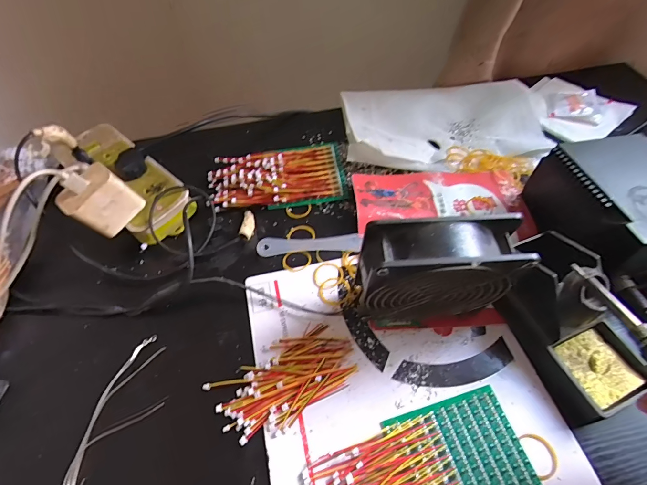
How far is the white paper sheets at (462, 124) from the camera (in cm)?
49.5
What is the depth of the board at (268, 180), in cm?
45.0
